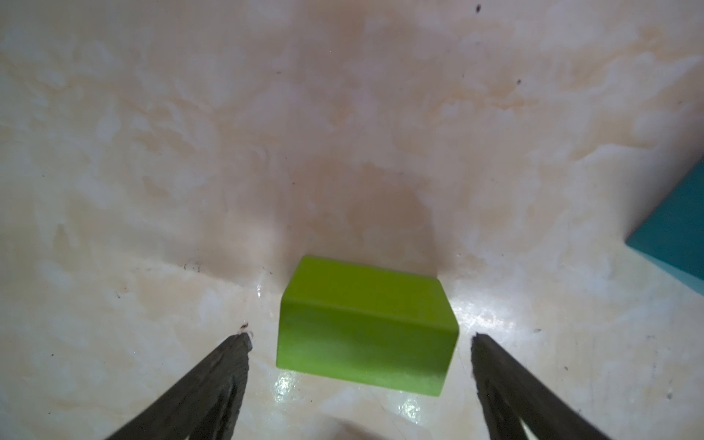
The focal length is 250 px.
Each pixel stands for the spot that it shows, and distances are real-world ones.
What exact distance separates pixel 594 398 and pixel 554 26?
157 mm

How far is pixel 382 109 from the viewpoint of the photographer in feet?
0.287

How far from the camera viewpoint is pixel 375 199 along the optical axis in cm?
9.7

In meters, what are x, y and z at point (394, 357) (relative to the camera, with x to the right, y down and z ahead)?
(0.014, 0.047, 0.084)

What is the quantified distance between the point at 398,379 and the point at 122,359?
0.144m

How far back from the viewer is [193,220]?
0.104 m

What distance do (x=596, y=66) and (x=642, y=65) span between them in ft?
0.048

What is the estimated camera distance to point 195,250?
0.353ft

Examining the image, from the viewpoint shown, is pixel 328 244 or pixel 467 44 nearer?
pixel 467 44

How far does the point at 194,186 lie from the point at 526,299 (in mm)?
146

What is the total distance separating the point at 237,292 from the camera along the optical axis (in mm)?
113

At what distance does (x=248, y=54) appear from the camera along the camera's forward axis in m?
0.085

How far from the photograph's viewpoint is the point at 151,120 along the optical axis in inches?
3.64

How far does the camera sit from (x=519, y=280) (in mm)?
104

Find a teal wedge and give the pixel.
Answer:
[674, 228]

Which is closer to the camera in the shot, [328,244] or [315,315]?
[315,315]

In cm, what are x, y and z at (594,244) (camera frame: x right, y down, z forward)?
(9.6, 1.3, 9.8)
